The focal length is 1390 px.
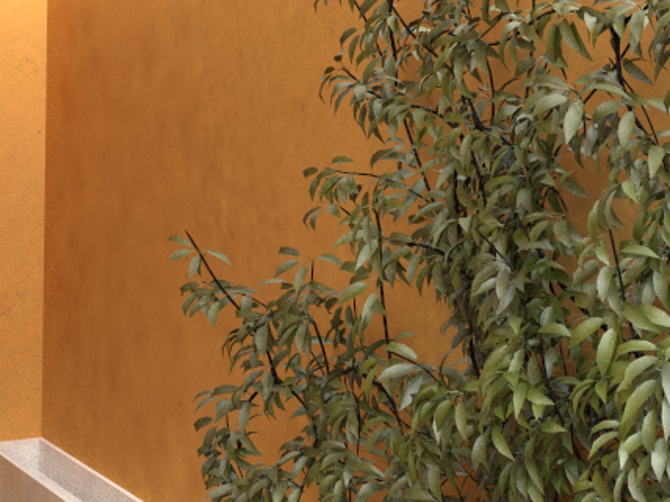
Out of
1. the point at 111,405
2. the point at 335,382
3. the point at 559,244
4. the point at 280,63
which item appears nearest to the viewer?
the point at 559,244

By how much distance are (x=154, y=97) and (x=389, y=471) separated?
255 centimetres

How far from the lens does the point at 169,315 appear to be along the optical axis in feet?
16.5

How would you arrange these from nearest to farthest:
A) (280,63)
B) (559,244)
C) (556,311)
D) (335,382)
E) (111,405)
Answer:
(559,244) → (556,311) → (335,382) → (280,63) → (111,405)

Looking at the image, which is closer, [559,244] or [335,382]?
[559,244]

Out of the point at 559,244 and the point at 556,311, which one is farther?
the point at 556,311

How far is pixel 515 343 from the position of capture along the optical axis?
2.51 m

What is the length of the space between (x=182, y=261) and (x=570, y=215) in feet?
6.92

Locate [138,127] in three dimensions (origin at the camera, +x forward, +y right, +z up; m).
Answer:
(5.22, -0.74, 0.47)

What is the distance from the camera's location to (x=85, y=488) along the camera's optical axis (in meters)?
5.75

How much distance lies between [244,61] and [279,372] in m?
1.00

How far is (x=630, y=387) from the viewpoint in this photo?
7.65ft

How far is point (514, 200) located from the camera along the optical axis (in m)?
2.79

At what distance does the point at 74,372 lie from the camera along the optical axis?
5884 millimetres

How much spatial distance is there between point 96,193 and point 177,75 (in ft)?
2.96

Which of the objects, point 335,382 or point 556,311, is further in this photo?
point 335,382

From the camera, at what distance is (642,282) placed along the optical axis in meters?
2.66

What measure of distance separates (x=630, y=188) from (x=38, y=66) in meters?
4.37

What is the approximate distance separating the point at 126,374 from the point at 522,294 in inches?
113

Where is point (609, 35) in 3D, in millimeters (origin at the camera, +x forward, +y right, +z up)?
(2962, 595, 467)

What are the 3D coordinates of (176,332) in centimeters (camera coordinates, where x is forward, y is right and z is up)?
(498, -56, -29)

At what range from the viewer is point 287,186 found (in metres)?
4.24

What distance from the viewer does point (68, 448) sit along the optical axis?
19.6 ft
